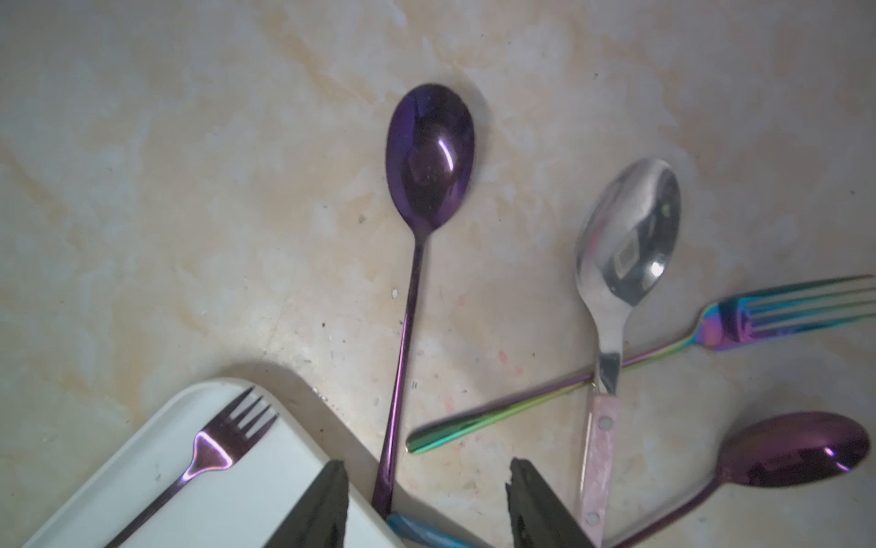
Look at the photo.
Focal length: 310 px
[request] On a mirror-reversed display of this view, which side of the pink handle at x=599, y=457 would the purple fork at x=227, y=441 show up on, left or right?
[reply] Right
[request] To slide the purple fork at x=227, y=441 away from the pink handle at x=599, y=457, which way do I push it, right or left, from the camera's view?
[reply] Left
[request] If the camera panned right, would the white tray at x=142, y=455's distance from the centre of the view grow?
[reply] Yes
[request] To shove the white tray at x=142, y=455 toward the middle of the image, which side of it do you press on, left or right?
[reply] Left
